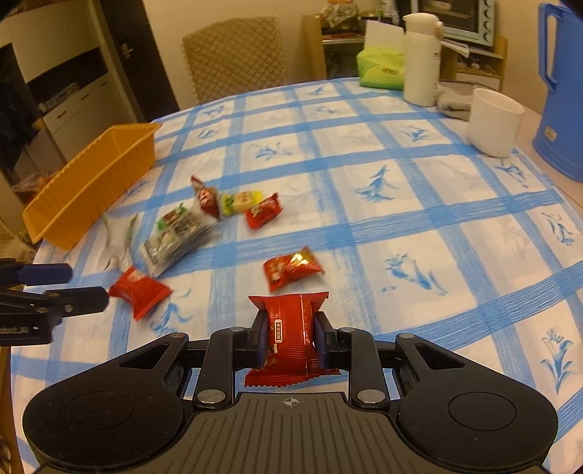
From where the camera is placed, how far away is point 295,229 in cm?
26.7

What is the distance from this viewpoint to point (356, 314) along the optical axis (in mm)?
203

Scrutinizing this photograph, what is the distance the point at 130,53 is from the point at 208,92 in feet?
7.476

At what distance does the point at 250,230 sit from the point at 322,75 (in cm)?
94.8

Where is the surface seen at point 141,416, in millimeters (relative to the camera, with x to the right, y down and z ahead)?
(-33, 36, 45)

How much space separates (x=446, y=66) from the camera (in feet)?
2.773

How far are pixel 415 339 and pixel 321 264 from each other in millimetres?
156

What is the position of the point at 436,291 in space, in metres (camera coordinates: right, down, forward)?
(0.120, 0.033, 0.201)

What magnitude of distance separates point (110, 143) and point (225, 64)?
78.0 centimetres

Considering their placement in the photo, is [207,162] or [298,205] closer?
[298,205]

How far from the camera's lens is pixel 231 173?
0.349m

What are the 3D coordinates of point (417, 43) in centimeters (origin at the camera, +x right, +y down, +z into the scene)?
(21.9, -36.3, 33.0)

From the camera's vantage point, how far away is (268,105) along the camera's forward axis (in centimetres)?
49.1

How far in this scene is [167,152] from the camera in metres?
0.436

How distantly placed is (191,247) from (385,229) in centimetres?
19.4

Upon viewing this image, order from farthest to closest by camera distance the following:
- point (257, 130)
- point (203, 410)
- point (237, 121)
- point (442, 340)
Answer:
point (237, 121) → point (257, 130) → point (442, 340) → point (203, 410)

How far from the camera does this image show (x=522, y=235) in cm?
21.5

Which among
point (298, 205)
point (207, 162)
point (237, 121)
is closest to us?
point (298, 205)

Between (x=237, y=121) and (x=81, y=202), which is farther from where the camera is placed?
(x=237, y=121)

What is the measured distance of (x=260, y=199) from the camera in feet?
0.968

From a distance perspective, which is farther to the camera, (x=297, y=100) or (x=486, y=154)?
(x=297, y=100)

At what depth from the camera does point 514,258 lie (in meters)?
0.203

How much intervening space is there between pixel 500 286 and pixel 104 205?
1.691 ft
